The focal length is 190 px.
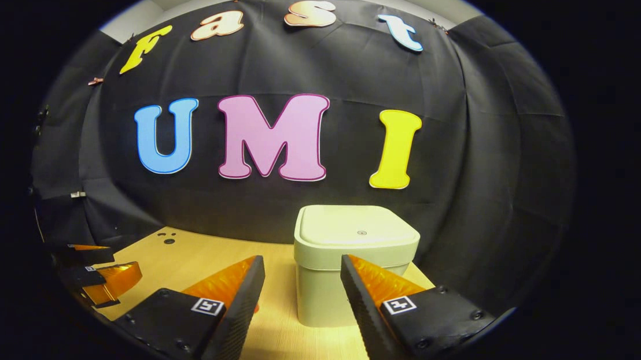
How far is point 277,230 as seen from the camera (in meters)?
0.70

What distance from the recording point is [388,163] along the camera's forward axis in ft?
2.01

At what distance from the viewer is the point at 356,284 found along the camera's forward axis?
0.312 feet

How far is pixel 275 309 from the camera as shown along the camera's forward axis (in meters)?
0.36

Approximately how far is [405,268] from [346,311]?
0.493 feet

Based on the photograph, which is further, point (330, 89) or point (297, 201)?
point (297, 201)

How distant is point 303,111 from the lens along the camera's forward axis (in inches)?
21.10

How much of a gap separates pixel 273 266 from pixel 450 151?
85.0cm

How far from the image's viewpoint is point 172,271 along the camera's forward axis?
0.41m

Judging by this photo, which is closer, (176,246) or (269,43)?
(269,43)

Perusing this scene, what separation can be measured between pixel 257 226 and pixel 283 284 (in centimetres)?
29.5

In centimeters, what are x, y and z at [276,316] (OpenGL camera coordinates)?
(-9.6, -39.2, -33.2)

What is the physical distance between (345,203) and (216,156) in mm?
491

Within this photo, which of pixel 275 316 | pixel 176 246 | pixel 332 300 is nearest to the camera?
pixel 332 300

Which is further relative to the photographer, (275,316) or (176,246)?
(176,246)

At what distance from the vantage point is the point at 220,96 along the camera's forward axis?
0.48 metres

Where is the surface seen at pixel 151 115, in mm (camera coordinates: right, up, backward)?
(-594, 269, -413)

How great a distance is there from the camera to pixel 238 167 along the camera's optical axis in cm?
57.3

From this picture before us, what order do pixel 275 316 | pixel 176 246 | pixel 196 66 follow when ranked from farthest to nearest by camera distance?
pixel 176 246, pixel 196 66, pixel 275 316

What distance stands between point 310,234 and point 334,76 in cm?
53.2

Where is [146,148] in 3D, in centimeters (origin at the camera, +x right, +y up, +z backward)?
(-64.1, 13.5, -45.1)

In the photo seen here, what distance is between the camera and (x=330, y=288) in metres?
0.25

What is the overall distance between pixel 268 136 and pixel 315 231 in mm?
391
